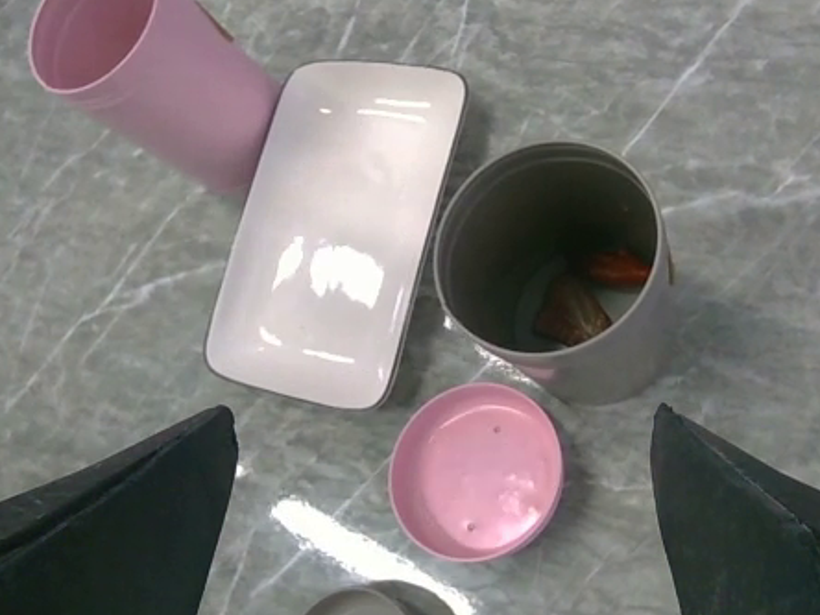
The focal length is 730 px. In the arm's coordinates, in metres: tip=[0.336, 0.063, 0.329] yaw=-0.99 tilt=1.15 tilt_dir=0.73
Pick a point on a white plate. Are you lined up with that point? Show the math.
White plate: at (329, 246)
Going straight down, the gripper lands at: (628, 489)
Error right in the image: about -0.202 m
Error up in the image: about 0.174 m
Image right, in the arm's axes = (cos(yaw), sin(yaw)) = (cos(-0.99), sin(-0.99)) = (0.549, -0.836)
Image up, in the arm's axes = (-sin(yaw), cos(yaw)) = (0.836, 0.549)
Move = error right * image right + error up * image up = -0.202 * (0.549, -0.836) + 0.174 * (0.836, 0.549) = (0.035, 0.264) m
New position = tip + move = (0.336, 0.063) + (0.035, 0.264) = (0.371, 0.327) m
Length of the move = sqrt(0.035^2 + 0.264^2) = 0.266 m
Lined up (within 0.02 m)? 0.266 >= 0.02, so no
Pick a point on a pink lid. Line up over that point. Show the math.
Pink lid: at (477, 455)
Going straight down, the gripper lands at: (628, 489)
Error right in the image: about -0.094 m
Error up in the image: about 0.022 m
Image right, in the arm's axes = (cos(yaw), sin(yaw)) = (cos(-0.99), sin(-0.99)) = (0.549, -0.836)
Image up, in the arm's axes = (-sin(yaw), cos(yaw)) = (0.836, 0.549)
Move = error right * image right + error up * image up = -0.094 * (0.549, -0.836) + 0.022 * (0.836, 0.549) = (-0.033, 0.091) m
New position = tip + move = (0.336, 0.063) + (-0.033, 0.091) = (0.303, 0.154) m
Length of the move = sqrt((-0.033)^2 + 0.091^2) = 0.097 m
Already lined up (within 0.02 m)? 0.097 >= 0.02, so no
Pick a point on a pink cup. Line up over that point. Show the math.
Pink cup: at (165, 95)
Going straight down, the gripper lands at: (628, 489)
Error right in the image: about -0.269 m
Error up in the image: about 0.251 m
Image right, in the arm's axes = (cos(yaw), sin(yaw)) = (cos(-0.99), sin(-0.99)) = (0.549, -0.836)
Image up, in the arm's axes = (-sin(yaw), cos(yaw)) = (0.836, 0.549)
Move = error right * image right + error up * image up = -0.269 * (0.549, -0.836) + 0.251 * (0.836, 0.549) = (0.062, 0.363) m
New position = tip + move = (0.336, 0.063) + (0.062, 0.363) = (0.398, 0.426) m
Length of the move = sqrt(0.062^2 + 0.363^2) = 0.368 m
Already lined up (within 0.02 m)? 0.368 >= 0.02, so no
